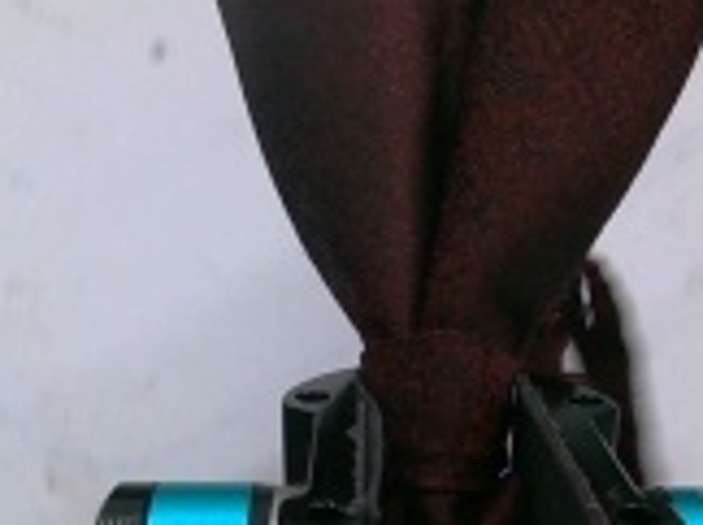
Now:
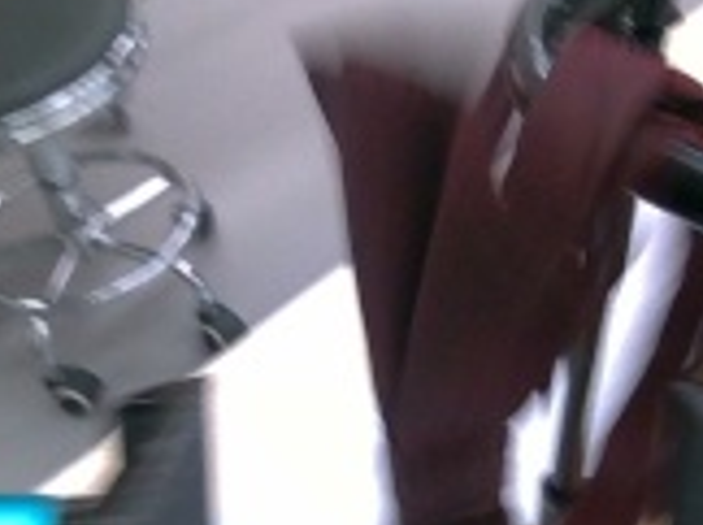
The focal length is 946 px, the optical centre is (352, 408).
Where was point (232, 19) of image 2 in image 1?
out of view
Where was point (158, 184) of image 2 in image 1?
out of view
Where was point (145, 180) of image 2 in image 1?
out of view
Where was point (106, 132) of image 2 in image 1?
out of view
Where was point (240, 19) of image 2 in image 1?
out of view
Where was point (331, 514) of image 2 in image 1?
out of view
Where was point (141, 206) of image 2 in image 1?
out of view
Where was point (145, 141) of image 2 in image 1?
out of view
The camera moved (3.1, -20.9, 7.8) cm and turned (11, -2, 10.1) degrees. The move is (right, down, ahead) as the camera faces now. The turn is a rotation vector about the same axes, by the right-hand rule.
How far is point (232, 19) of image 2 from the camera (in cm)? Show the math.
In image 1: out of view, so can't triangulate
Depth by eye ≈ 184.6 cm
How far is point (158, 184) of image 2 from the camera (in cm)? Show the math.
In image 1: out of view, so can't triangulate
Depth by eye ≈ 143.6 cm
